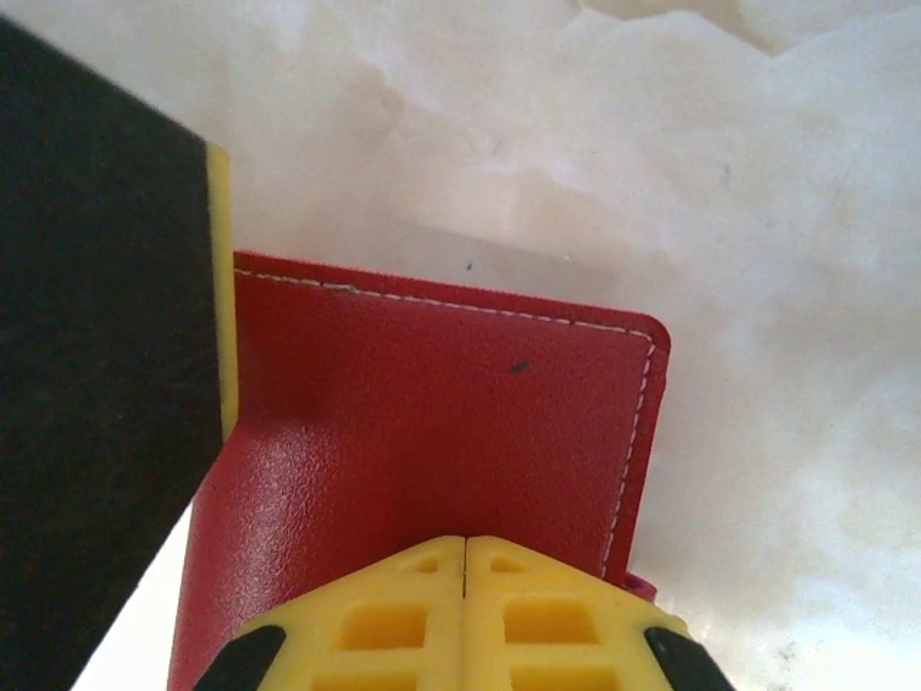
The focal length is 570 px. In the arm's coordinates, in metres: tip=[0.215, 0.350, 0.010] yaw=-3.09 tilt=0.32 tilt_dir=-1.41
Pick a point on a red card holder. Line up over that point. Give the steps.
Red card holder: at (432, 432)
Going straight down, the gripper lands at: (466, 530)
Gap right in the image: about -0.005 m
Gap up in the image: about 0.021 m
Image right, in the arm's axes = (cos(yaw), sin(yaw)) = (cos(-3.09), sin(-3.09)) = (-0.999, -0.052)
Image up, in the arm's axes = (-sin(yaw), cos(yaw)) = (0.052, -0.999)
Move = gap right * image right + gap up * image up = -0.005 * (-0.999, -0.052) + 0.021 * (0.052, -0.999) = (0.006, -0.021) m
New position = tip + move = (0.215, 0.350) + (0.006, -0.021) = (0.221, 0.329) m
Distance to move = sqrt(0.006^2 + (-0.021)^2) = 0.022 m
Already lined up (within 0.02 m)? 0.022 >= 0.02, so no
